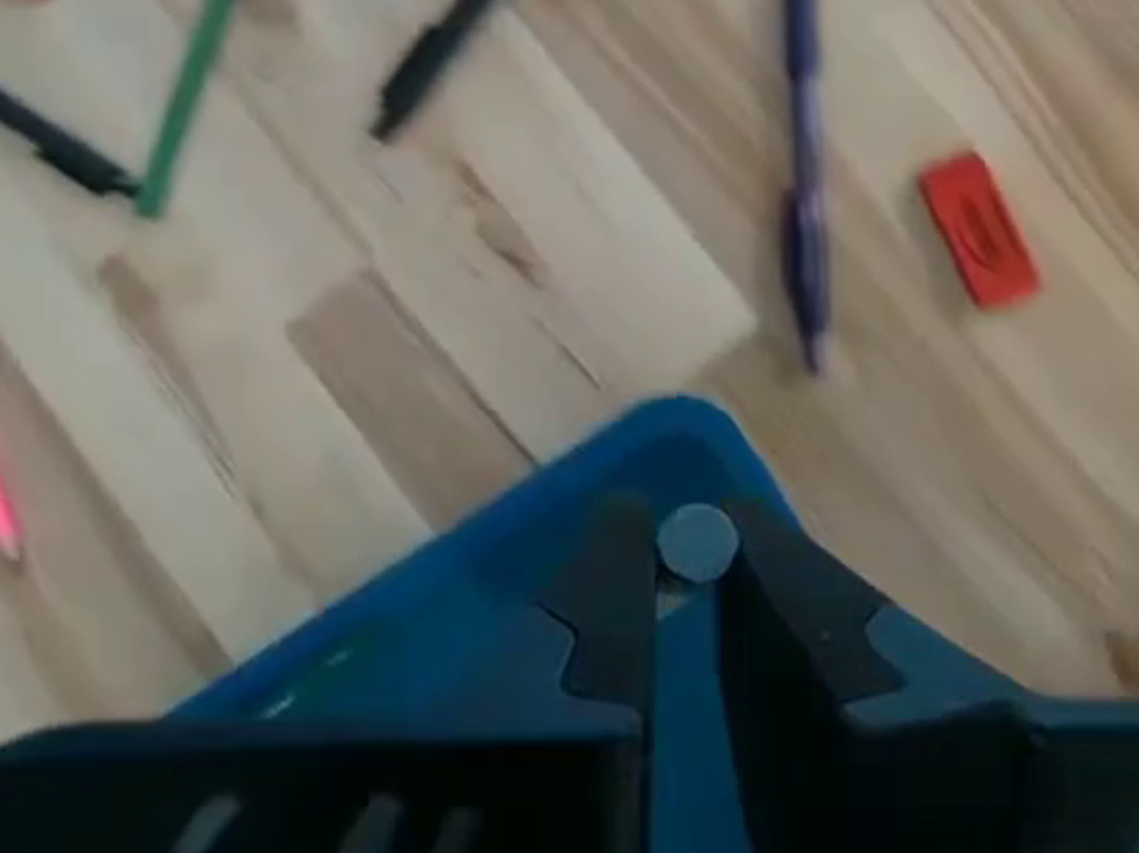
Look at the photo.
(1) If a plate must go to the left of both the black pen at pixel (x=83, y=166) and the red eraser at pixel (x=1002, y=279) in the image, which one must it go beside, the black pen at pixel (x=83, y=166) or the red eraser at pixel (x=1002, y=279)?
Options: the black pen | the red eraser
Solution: the black pen
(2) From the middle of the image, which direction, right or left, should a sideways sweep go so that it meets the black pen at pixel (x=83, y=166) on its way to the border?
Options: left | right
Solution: left
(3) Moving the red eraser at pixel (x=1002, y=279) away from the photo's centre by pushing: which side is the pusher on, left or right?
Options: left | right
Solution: left
